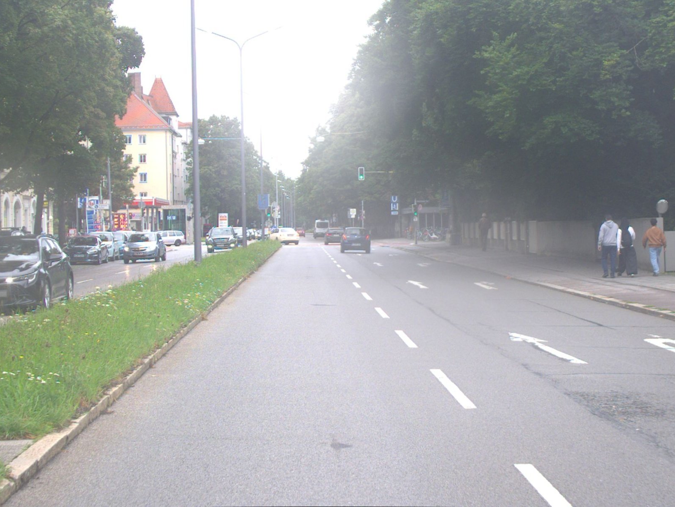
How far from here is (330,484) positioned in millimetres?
8552

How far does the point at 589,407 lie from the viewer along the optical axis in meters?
12.5

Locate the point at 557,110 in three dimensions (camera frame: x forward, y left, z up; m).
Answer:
(46.63, -7.08, 4.56)

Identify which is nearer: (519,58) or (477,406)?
(477,406)

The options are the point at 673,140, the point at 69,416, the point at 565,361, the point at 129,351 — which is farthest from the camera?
the point at 673,140

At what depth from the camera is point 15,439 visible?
9542 mm

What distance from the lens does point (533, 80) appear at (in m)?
41.6

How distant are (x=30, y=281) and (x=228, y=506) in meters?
19.0

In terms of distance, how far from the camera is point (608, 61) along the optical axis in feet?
135

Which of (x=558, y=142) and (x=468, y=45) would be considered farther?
(x=468, y=45)

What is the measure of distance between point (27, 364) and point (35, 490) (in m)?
2.92

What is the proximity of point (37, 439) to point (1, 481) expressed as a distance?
2125 millimetres

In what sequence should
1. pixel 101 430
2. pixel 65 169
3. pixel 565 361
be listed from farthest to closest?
pixel 65 169 > pixel 565 361 > pixel 101 430

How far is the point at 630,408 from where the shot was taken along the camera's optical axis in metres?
12.4

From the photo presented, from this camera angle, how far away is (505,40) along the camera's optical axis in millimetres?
45930

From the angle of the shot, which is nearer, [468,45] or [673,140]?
[673,140]

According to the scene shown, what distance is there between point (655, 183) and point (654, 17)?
592cm

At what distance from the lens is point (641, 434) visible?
1075 cm

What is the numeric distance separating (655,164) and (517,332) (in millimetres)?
24327

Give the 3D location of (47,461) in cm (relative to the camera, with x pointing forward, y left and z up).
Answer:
(890, 179, -127)

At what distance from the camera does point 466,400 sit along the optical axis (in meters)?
12.8

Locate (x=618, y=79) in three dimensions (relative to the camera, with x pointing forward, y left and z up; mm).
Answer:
(40238, -7803, 4803)

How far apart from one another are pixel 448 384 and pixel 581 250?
1697 inches
